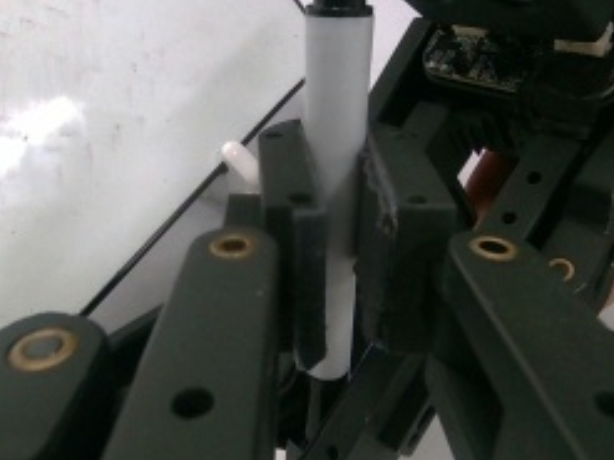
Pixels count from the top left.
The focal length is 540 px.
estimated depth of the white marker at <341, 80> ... 4 inches
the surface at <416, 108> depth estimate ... 5 inches
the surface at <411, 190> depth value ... 3 inches
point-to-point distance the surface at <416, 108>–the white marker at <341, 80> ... 2 inches
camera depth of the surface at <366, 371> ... 4 inches
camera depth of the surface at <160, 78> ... 9 inches
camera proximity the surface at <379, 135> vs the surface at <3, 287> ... The surface at <379, 135>
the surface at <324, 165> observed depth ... 4 inches
